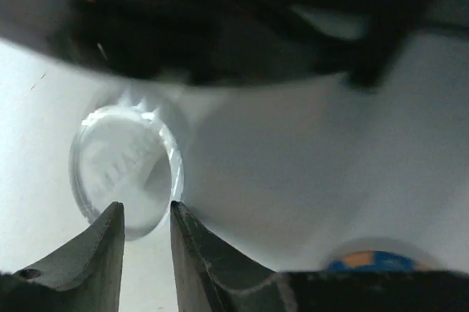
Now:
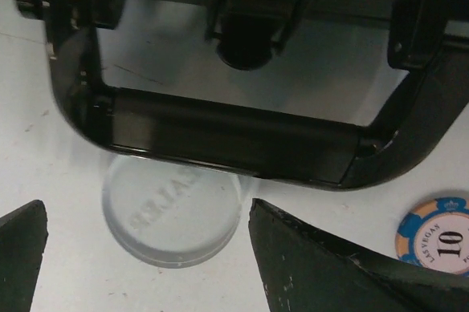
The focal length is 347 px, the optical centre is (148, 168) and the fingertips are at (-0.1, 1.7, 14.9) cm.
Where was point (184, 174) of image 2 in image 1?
[133, 150]
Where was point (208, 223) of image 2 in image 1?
[145, 204]
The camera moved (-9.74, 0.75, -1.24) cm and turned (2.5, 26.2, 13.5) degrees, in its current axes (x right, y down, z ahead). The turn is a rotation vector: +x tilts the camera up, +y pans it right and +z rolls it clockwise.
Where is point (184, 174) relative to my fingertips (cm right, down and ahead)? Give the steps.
Same point in image 1: (133, 150)
Lens distortion: small
Without the rotation = (133, 150) rotated by (-2.5, -26.2, -13.5) degrees = (-43, 189)
Disparity in x = -43 - 184 = -227 px
Pixels from centre = -43 - 148 = -191 px
Depth = (focal length × move right - pixels from centre × move ahead) / disparity = (347 × (-9.74) - (-191) × (-1.24)) / (-227) = (-3379.78 - 236.84) / (-227) = -3616.62 / (-227) = 15.9 cm
Right of the camera = (x - centre x) × depth / focal length = (184 - 148) × 15.9 / 347 = 1.6 cm
Down from the camera = (y - centre y) × depth / focal length = (174 - 168) × 15.9 / 347 = 0.3 cm
Offset = (right, down, depth) - fingertips = (1.6, 0.3, 15.9) - (-0.1, 1.7, 14.9) = (1.7, -1.4, 1.0) cm
Would closing now pinch that exact spot? no
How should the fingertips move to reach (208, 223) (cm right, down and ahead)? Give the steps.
Same point in image 1: (145, 204)
Lens distortion: small
Without the rotation = (145, 204) rotated by (-2.5, -26.2, -13.5) degrees = (-13, 244)
Disparity in x = -13 - 208 = -221 px
Pixels from centre = -13 - 148 = -161 px
Depth = (focal length × move right - pixels from centre × move ahead) / disparity = (347 × (-9.74) - (-161) × (-1.24)) / (-221) = (-3379.78 - 199.64) / (-221) = -3579.42 / (-221) = 16.2 cm
Right of the camera = (x - centre x) × depth / focal length = (208 - 148) × 16.2 / 347 = 2.8 cm
Down from the camera = (y - centre y) × depth / focal length = (223 - 168) × 16.2 / 347 = 2.6 cm
Offset = (right, down, depth) - fingertips = (2.8, 2.6, 16.2) - (-0.1, 1.7, 14.9) = (2.9, 0.9, 1.3) cm
Would closing now pinch that exact spot? maybe
